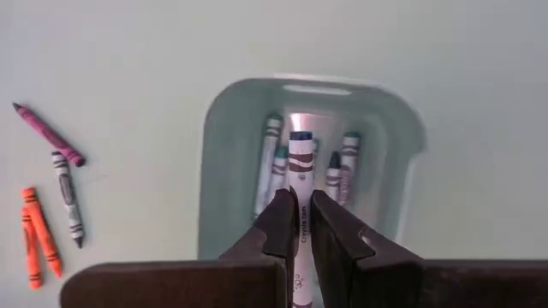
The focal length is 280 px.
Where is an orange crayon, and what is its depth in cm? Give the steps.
Location: (29, 192)
Endpoints: (26, 188), (58, 276)
Apparent span = sqrt((58 - 26)^2 + (276 - 188)^2) = 94 px
Real span ≈ 8.8 cm
Depth = focal length * real span / apparent span = 280 * 8.8 / 94 = 26.2 cm
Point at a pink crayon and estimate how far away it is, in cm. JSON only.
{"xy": [73, 156], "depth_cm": 23.9}
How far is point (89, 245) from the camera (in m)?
0.25
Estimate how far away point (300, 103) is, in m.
0.19
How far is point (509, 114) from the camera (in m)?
0.16
